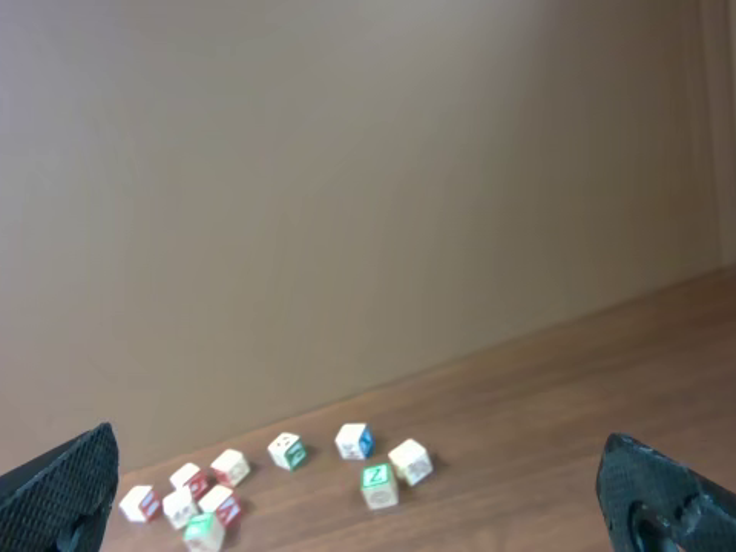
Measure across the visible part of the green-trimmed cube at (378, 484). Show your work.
Real span ≈ 3.9 cm
Endpoints: (374, 467), (383, 506)
Span in the image = √((383 - 374)² + (506 - 467)²) = 40 px
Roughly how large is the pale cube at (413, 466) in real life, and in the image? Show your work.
Real span ≈ 4.2 cm
Endpoints: (399, 445), (422, 479)
Span in the image = √((422 - 399)² + (479 - 445)²) = 41 px
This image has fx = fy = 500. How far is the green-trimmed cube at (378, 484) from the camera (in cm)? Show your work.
Distance = focal length · real span / span in the image = 500 · 3.9 / 40 = 48.8 cm
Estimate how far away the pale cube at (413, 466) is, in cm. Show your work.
Distance = focal length · real span / span in the image = 500 · 4.2 / 41 = 51.2 cm
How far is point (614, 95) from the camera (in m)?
0.623
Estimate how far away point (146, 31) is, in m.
0.555
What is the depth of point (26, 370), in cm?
67.3
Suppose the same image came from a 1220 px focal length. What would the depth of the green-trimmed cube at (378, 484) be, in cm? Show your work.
Distance = focal length · real span / span in the image = 1220 · 3.9 / 40 = 119.0 cm
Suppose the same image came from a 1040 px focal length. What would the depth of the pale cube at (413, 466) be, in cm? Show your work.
Distance = focal length · real span / span in the image = 1040 · 4.2 / 41 = 106.5 cm
